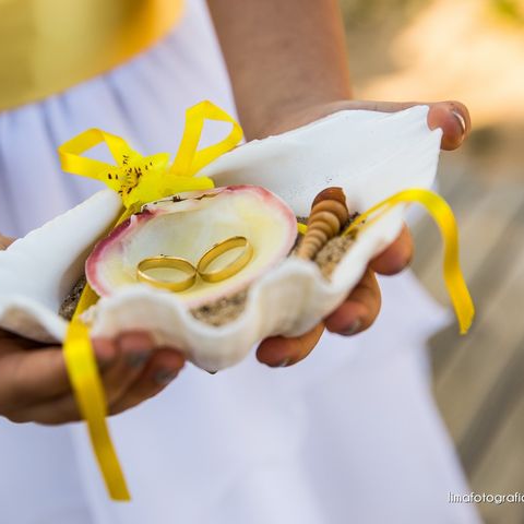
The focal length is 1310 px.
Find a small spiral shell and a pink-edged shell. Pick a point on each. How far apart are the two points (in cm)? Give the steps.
Small spiral shell: pixel (323, 222), depth: about 45.1 cm
Pink-edged shell: pixel (195, 238), depth: about 49.3 cm
Gap in the image plane: about 4.5 cm
Depth gap = 49.3 - 45.1 = 4.2 cm
Distance = sqrt(gap in the image plane^2 + depth gap^2) = sqrt(4.5^2 + 4.2^2) = 6.2 cm
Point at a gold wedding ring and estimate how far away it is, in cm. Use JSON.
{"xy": [167, 265], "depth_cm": 47.1}
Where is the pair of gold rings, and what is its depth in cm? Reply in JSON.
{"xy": [199, 268], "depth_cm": 47.0}
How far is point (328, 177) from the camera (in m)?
0.490
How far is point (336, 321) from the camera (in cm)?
43.7
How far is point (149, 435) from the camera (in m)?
0.572
